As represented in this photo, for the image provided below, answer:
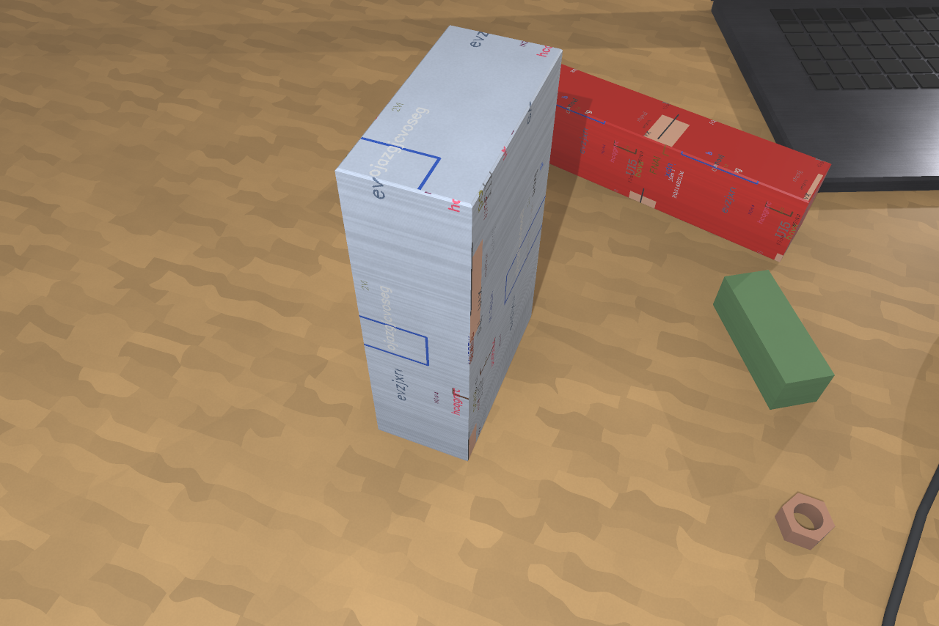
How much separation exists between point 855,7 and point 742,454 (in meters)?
0.44

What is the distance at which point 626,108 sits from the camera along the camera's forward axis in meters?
0.44

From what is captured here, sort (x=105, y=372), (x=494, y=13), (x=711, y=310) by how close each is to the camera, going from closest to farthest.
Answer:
(x=105, y=372) → (x=711, y=310) → (x=494, y=13)

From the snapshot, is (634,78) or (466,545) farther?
(634,78)

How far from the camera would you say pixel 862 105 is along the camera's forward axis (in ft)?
1.66

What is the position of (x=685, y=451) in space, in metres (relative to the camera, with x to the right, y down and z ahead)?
(0.102, 0.065, 0.346)

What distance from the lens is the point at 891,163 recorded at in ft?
1.53

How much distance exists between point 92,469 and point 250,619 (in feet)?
0.35

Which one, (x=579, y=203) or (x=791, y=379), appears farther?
(x=579, y=203)

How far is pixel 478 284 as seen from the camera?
25.6cm

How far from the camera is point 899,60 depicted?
0.54 metres

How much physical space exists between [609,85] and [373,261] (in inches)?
10.42

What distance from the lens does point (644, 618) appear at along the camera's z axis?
298mm

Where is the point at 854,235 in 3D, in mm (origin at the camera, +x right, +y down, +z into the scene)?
(232, -47, 440)

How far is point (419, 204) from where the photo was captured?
0.741 feet

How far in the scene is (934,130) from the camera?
48.8 centimetres

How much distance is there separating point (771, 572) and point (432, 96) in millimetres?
239
